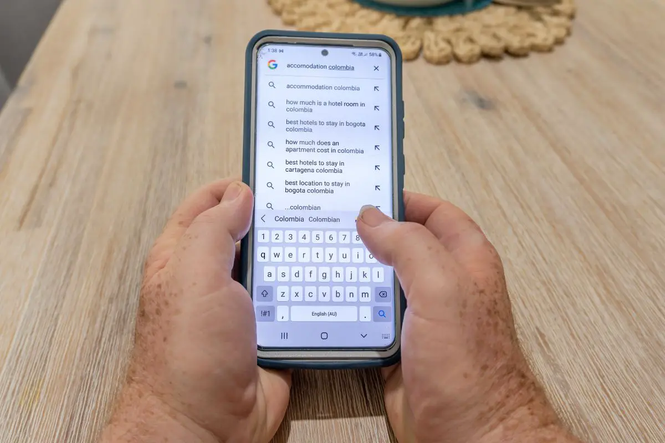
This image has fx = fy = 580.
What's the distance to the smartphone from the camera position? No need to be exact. 0.29 m
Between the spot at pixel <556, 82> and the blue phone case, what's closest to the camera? the blue phone case
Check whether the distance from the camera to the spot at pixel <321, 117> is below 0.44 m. yes
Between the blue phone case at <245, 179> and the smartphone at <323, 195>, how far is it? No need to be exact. 0.04 m
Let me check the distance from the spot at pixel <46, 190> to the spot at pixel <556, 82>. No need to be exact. 0.34 m
